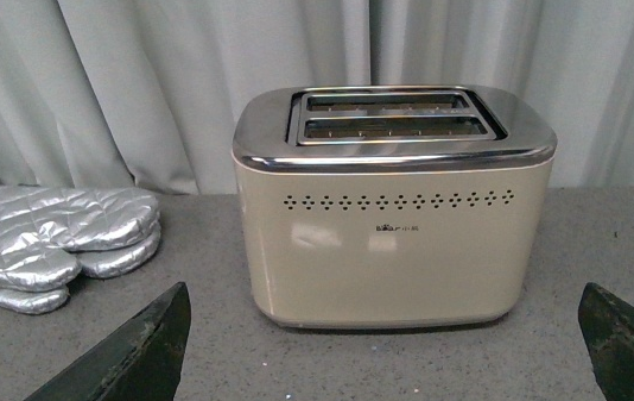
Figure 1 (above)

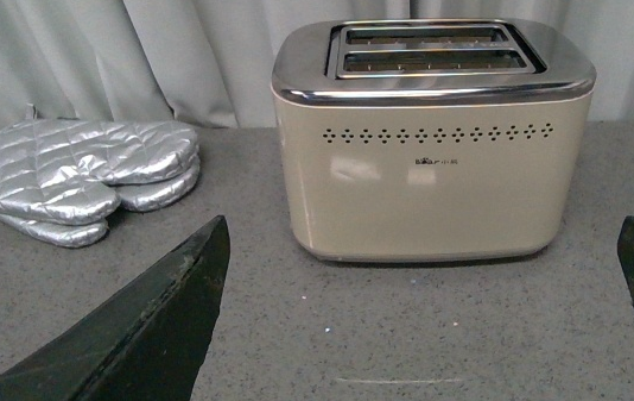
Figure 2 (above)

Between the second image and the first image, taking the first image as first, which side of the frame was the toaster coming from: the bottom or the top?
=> The bottom.
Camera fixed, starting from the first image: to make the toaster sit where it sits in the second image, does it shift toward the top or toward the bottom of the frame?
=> Toward the top.
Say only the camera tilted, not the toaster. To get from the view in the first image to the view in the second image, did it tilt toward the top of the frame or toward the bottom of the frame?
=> Toward the bottom of the frame.
